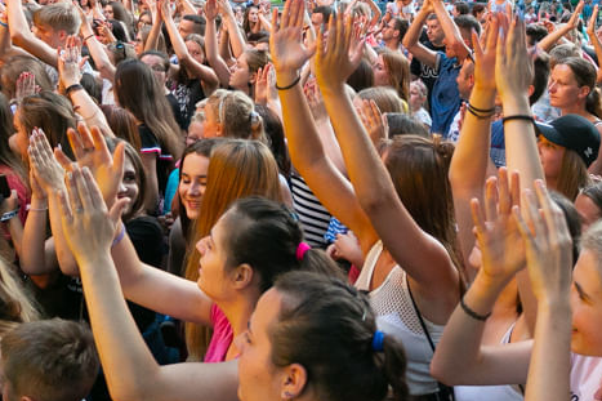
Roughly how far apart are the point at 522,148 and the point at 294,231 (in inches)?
30.2

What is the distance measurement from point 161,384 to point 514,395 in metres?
1.07

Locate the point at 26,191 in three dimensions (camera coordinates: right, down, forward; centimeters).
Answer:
(-139, -5, 416)

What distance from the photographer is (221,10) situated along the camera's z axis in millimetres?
6665

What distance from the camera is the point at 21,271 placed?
375 cm

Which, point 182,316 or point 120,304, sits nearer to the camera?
point 120,304

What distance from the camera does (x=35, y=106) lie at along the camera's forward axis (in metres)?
4.11

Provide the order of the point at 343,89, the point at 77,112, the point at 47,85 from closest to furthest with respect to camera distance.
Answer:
the point at 343,89, the point at 77,112, the point at 47,85

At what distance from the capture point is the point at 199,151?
12.0 ft

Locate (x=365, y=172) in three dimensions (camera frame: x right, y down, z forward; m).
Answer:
(0.22, -0.10, 2.71)

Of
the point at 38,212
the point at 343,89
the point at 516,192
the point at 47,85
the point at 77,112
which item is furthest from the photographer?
the point at 47,85

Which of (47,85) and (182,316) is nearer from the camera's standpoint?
(182,316)

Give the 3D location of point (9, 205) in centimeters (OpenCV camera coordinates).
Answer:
(-137, 2, 385)

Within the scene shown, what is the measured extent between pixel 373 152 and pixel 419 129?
1.31 meters

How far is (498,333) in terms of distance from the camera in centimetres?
272

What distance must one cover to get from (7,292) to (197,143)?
1092 mm

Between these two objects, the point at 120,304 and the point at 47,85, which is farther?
the point at 47,85

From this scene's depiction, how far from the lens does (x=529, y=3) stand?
29175 millimetres

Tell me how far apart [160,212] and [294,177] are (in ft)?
2.96

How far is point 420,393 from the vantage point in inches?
106

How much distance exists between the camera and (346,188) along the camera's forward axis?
315 cm

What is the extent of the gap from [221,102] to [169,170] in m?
1.04

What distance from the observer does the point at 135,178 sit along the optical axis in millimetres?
3982
